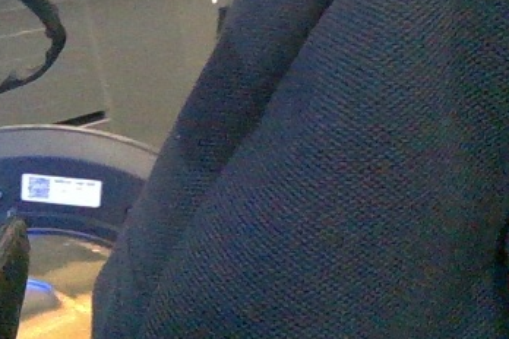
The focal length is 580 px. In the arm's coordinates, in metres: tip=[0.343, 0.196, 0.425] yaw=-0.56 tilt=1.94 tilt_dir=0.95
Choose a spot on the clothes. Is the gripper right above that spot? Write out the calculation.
Clothes: pixel (379, 178)
Spot straight below the gripper: (249, 226)
Error right in the image ≈ 0.018 m
Error up in the image ≈ -0.017 m (measured in the arm's xy plane; from this camera angle, the point appears above the landing spot)
Image right, in the arm's axes = (cos(yaw), sin(yaw)) = (cos(-0.56), sin(-0.56)) = (0.847, -0.531)
Image up, in the arm's axes = (-sin(yaw), cos(yaw)) = (0.531, 0.847)
Move = error right * image right + error up * image up = 0.018 * (0.847, -0.531) + (-0.017) * (0.531, 0.847) = (0.006, -0.024) m
Goal = tip + move = (0.343, 0.196) + (0.006, -0.024) = (0.349, 0.172) m
Length of the move = sqrt(0.006^2 + (-0.024)^2) = 0.025 m
Lined up (within 0.02 m)? 0.025 >= 0.02, so no
